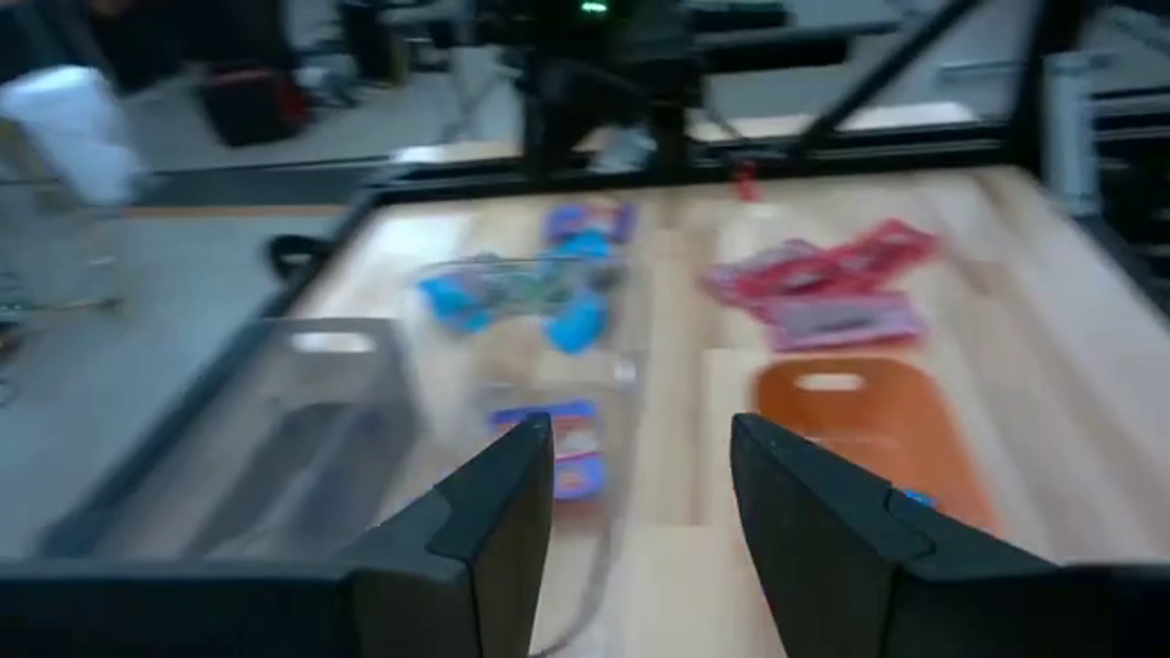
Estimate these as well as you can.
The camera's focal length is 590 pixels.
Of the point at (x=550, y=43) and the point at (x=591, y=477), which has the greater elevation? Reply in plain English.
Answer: The point at (x=550, y=43) is higher.
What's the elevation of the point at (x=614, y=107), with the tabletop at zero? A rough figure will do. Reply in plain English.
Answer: Its height is 7 inches.
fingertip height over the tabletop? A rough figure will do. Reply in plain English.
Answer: I'd estimate 9 inches.
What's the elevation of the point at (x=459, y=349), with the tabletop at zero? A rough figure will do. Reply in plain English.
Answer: Its height is 0 inches.
